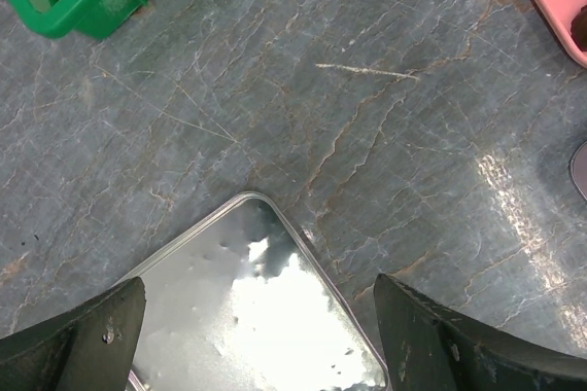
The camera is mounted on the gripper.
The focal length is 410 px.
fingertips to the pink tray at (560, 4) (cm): 25.0
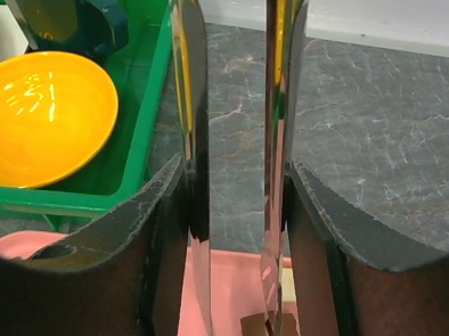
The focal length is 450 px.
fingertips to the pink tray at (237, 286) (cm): 18.7
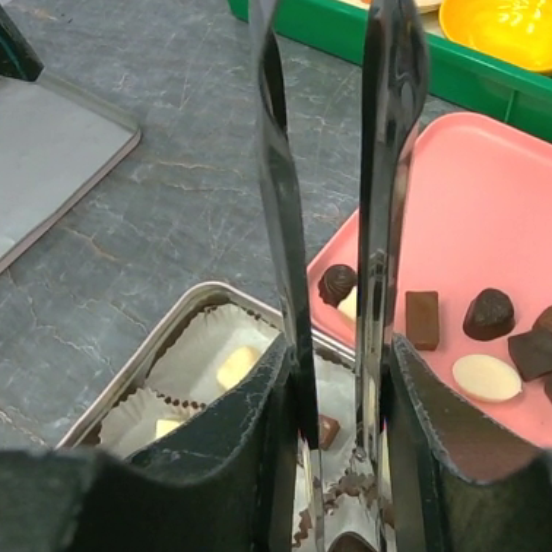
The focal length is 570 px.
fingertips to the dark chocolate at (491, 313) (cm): 22.4
